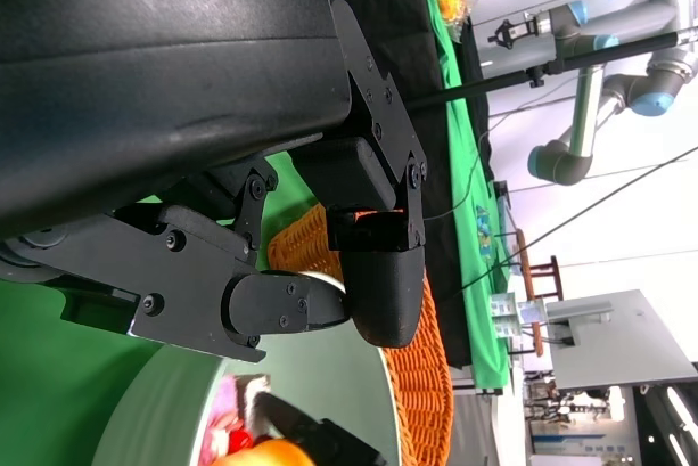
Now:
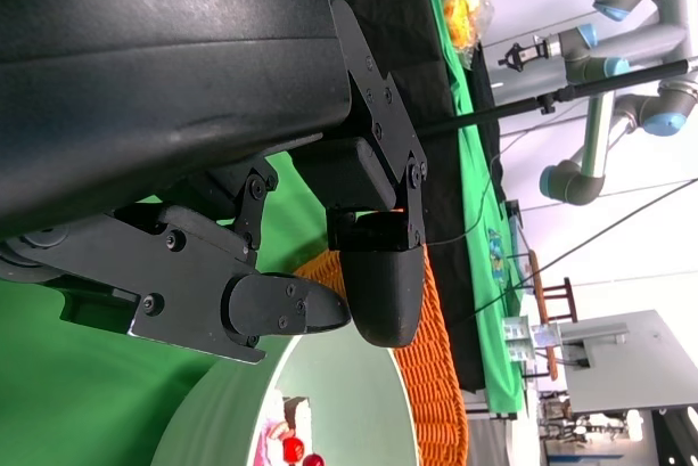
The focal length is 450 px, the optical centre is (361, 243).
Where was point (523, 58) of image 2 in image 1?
[513, 35]
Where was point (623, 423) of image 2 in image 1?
[605, 403]
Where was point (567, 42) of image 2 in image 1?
[557, 19]
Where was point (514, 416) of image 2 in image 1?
[499, 391]
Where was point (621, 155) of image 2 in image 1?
[608, 136]
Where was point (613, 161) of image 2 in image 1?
[600, 141]
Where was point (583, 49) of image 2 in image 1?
[573, 27]
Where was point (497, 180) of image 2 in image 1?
[485, 158]
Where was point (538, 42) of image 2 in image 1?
[528, 19]
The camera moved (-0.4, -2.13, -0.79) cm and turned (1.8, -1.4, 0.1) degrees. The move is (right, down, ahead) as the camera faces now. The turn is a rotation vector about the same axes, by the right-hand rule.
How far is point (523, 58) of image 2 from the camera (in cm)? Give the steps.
In image 1: (513, 35)
Lens distortion: small
Corrected for the turn = (513, 35) rotated by (-1.8, 1.4, -0.1) degrees = (523, 50)
Parallax in y = 50 − 58 = -8 px, too small to triangulate
Depth by eye ≈ 133.5 cm
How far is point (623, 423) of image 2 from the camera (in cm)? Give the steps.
In image 1: (605, 403)
Lens distortion: small
Corrected for the turn = (605, 403) rotated by (-1.8, 1.4, -0.1) degrees = (623, 421)
Parallax in y = 421 − 423 = -2 px, too small to triangulate
Depth by eye ≈ 399.7 cm
